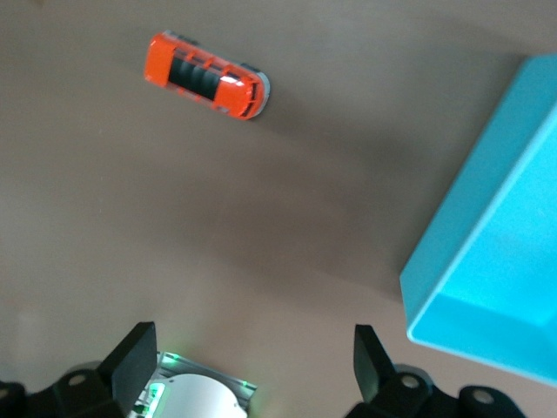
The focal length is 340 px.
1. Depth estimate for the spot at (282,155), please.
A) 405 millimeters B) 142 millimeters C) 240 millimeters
A
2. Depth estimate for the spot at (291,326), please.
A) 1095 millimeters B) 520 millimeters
B
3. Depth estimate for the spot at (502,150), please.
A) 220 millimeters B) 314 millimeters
B
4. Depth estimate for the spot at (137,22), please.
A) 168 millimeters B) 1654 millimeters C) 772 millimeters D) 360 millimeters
D
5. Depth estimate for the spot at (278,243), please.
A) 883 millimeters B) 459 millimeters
B
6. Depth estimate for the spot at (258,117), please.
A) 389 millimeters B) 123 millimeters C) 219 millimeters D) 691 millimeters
A
